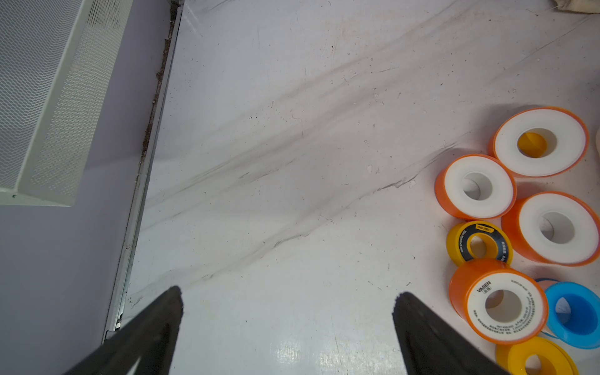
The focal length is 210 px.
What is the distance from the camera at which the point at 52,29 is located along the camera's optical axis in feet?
0.540

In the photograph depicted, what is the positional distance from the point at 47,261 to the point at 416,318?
1.421 ft

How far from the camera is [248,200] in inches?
12.09

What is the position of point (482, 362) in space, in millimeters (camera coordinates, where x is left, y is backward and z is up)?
(-54, -60, -48)

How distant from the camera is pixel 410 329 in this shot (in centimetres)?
8.5

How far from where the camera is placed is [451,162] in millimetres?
273

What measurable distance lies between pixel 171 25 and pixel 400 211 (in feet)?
1.942

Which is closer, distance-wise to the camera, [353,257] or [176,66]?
[353,257]

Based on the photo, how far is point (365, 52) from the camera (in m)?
0.330

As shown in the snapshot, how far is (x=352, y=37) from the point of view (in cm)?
34.0

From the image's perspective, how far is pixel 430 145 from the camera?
0.282 meters

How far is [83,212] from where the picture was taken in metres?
0.321

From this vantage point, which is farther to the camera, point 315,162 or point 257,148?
point 257,148

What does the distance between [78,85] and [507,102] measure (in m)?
0.480

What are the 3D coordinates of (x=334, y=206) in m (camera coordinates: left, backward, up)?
(-0.053, -0.284, -0.027)

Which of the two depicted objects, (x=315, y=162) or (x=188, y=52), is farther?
(x=188, y=52)

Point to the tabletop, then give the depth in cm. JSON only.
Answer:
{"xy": [292, 162], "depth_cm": 30.9}

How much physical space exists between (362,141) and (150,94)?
428mm
